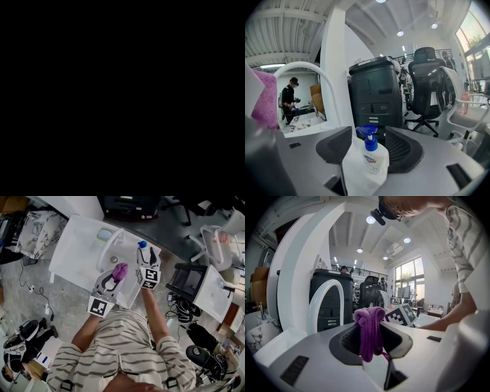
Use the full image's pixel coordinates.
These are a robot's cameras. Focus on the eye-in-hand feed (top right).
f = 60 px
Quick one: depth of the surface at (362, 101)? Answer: 0.666 m.
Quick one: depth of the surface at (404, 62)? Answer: 4.329 m.
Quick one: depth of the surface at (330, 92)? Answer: 0.515 m.
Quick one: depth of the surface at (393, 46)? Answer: 4.225 m.
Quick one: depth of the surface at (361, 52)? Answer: 2.110 m.
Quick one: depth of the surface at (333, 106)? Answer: 0.532 m.
